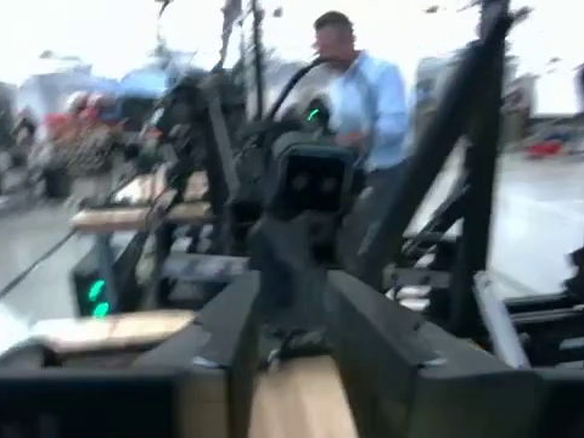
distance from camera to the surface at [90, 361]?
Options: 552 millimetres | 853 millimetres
552 millimetres
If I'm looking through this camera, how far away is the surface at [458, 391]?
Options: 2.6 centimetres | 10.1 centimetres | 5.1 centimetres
5.1 centimetres
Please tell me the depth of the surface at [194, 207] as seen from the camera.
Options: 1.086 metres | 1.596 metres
1.596 metres
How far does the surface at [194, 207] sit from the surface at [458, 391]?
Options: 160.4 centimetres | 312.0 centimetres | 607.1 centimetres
160.4 centimetres
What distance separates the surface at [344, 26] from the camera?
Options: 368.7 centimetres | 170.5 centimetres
170.5 centimetres
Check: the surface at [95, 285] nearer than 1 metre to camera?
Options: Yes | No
No
